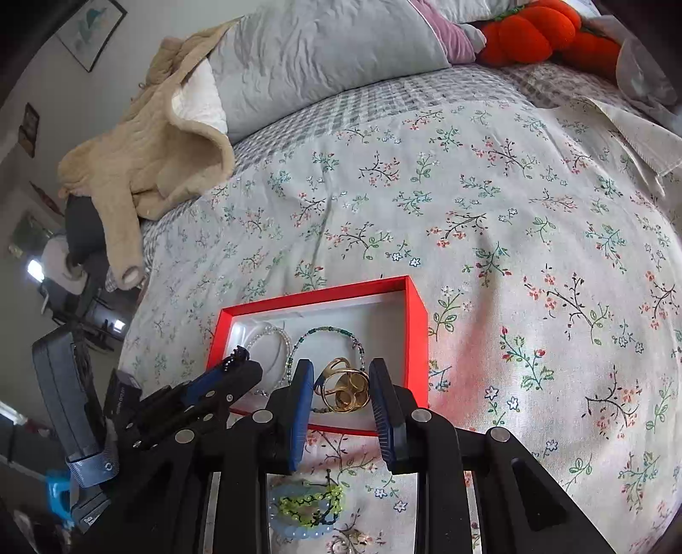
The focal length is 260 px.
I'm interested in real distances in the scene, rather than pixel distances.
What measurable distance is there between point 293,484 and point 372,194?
1.047 ft

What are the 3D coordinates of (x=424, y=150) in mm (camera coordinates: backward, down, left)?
(-279, -186, -103)

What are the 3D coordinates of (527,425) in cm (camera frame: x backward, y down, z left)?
(-12.7, 8.2, -12.2)

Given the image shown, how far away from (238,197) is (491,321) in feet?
1.41

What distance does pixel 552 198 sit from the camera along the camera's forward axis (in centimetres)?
19.1

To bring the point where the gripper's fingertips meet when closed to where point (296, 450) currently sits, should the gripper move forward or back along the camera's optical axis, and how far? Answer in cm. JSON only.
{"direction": "back", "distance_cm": 5.9}

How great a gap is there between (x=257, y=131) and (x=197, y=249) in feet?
1.29

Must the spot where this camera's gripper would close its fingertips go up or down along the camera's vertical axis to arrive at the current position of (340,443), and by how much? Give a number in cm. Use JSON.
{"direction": "down", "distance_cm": 7.1}

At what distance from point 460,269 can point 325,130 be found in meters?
0.33

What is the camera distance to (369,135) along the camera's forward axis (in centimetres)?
31.1

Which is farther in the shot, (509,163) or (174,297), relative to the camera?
(174,297)

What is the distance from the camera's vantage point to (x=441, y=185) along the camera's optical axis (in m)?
0.27

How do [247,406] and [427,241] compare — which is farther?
[427,241]

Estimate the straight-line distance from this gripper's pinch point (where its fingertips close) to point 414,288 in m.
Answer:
0.07

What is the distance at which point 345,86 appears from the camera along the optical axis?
0.47m

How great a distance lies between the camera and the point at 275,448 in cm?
6.8

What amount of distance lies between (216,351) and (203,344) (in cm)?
11.4

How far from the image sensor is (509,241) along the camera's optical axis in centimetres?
18.4

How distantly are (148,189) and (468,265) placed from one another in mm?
1045

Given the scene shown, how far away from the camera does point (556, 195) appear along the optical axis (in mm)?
191

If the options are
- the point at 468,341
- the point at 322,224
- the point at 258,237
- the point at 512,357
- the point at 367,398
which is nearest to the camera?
the point at 367,398

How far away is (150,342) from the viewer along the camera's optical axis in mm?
373

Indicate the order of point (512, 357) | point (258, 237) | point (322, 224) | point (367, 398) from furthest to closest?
point (258, 237) → point (322, 224) → point (512, 357) → point (367, 398)

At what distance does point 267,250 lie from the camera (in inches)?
13.82

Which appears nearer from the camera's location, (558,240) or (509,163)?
(558,240)

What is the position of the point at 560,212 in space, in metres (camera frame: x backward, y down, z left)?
(-0.172, -0.081, -0.203)

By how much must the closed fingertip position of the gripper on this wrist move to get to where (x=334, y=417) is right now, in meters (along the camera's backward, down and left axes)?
(-0.004, 0.028, 0.005)
